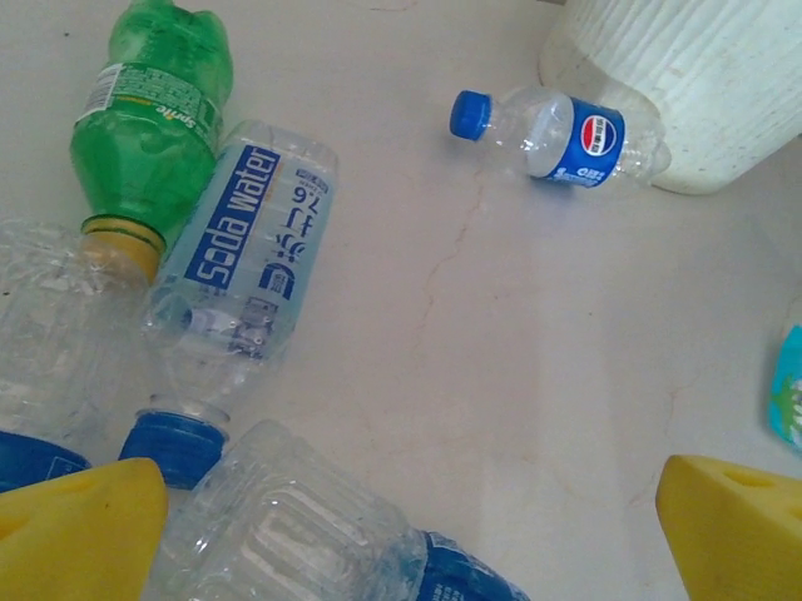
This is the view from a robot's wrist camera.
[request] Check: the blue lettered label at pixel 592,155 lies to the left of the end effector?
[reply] no
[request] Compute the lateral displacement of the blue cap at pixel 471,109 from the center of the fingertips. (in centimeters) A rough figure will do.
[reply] 4 centimeters to the right, approximately.
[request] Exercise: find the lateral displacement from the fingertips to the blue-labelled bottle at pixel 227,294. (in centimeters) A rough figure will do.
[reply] 7 centimeters to the left.
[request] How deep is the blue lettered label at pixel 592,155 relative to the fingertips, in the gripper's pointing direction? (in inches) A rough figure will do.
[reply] Roughly 11 inches.
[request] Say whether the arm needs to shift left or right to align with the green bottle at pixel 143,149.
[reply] I'd say left.
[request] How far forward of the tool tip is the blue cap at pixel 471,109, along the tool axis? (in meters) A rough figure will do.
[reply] 0.27 meters forward.
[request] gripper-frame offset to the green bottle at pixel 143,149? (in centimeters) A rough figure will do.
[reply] It's 11 centimeters to the left, 4 centimeters up and 14 centimeters forward.
